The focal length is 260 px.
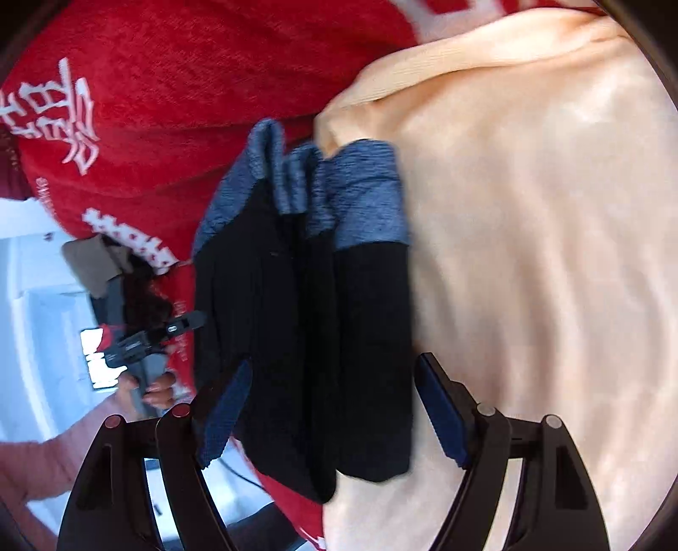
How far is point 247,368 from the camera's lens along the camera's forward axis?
10.9cm

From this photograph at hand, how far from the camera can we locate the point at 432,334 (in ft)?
0.391

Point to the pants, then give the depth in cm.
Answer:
(305, 339), 13.8 cm

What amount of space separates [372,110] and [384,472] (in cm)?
21.5

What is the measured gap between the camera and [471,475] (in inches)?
1.84

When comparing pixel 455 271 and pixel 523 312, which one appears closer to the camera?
pixel 523 312

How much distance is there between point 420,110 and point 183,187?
31.2 cm

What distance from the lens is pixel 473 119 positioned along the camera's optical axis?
0.096m

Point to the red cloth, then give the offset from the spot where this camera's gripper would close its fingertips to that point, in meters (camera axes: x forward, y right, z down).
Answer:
(170, 106), offset (0.007, -0.128, -0.178)

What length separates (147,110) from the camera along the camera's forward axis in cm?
13.5

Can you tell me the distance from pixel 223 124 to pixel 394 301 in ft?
0.610

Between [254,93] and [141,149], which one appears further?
[141,149]

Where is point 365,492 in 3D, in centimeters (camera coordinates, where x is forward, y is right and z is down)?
(14.2, 2.4, 14.6)

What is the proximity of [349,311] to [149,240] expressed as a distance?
638 millimetres

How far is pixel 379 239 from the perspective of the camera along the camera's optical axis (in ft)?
0.389

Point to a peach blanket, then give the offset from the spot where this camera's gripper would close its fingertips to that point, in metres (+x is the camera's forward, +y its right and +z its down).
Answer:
(530, 254), offset (-0.045, 0.081, -0.050)

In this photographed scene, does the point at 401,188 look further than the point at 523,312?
Yes

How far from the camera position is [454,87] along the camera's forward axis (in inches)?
3.81

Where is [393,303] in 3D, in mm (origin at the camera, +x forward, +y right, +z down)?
(118, 28, 7)

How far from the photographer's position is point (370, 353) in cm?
11.8
